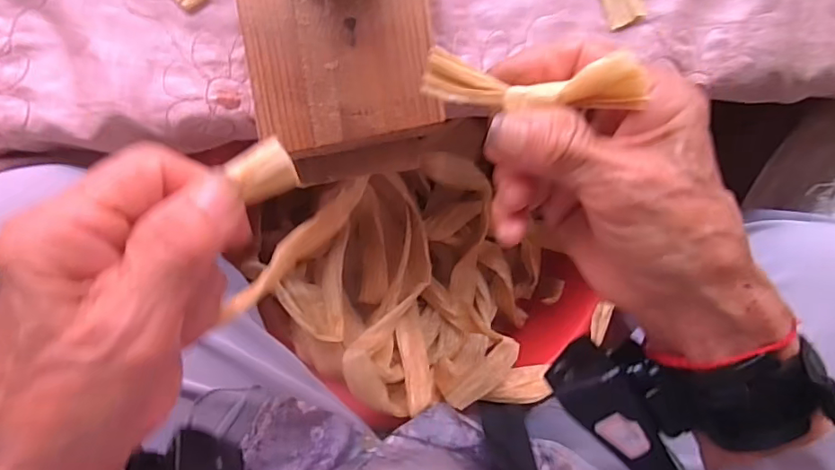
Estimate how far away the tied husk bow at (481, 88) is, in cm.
18.5
